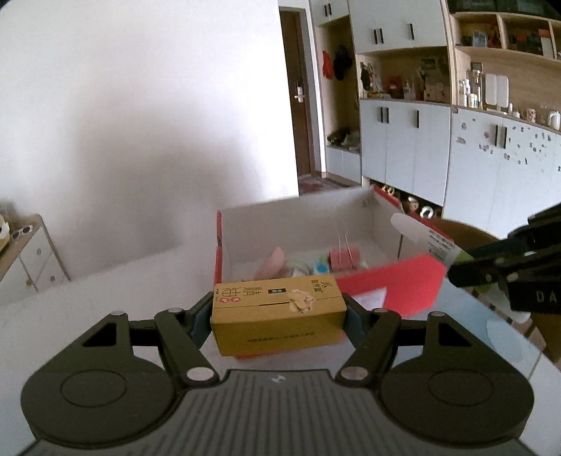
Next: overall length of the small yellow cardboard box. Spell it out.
six centimetres
